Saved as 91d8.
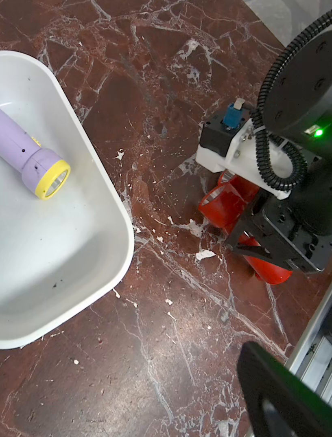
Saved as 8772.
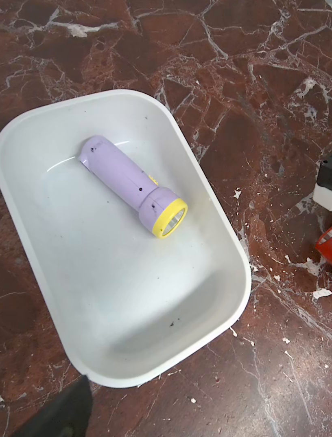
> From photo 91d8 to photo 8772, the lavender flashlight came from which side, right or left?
left
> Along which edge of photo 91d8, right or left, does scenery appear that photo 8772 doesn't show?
right
